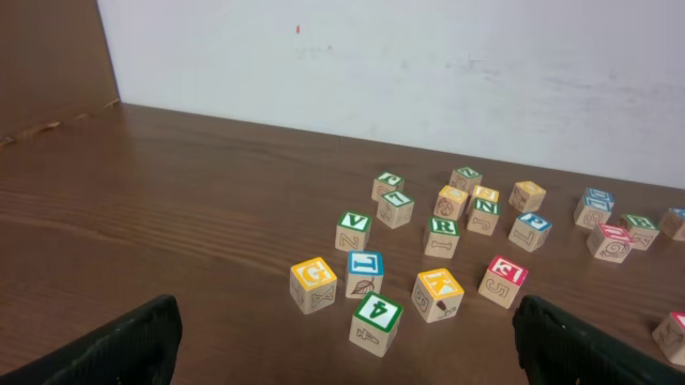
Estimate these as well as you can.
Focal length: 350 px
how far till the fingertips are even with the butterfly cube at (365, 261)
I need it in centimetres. 18.0cm.
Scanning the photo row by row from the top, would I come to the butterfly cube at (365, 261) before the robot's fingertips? Yes.
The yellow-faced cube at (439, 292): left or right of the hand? Right.
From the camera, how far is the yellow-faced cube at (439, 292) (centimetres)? 28.6cm.
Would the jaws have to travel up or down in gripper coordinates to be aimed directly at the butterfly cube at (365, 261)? Down.
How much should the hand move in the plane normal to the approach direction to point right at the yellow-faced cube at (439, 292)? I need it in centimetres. 7.8cm to the right and 12.8cm down.
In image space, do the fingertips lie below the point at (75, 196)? Yes.
